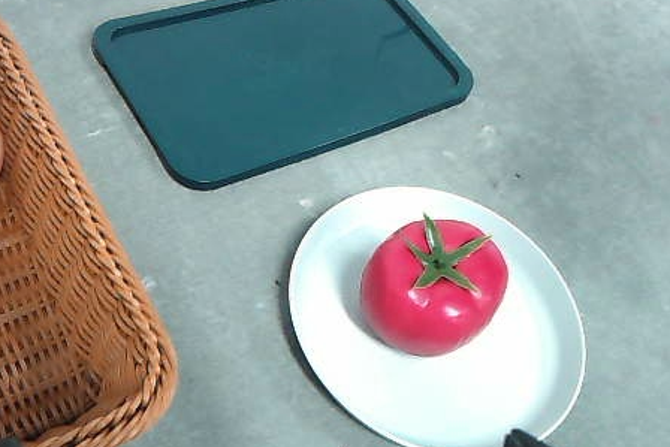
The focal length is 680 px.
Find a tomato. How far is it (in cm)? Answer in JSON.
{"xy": [431, 295], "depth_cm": 36.7}
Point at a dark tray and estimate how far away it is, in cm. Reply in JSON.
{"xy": [243, 85], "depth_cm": 50.6}
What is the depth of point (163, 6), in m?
0.540
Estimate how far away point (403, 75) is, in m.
0.545
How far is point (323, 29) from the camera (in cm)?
55.8
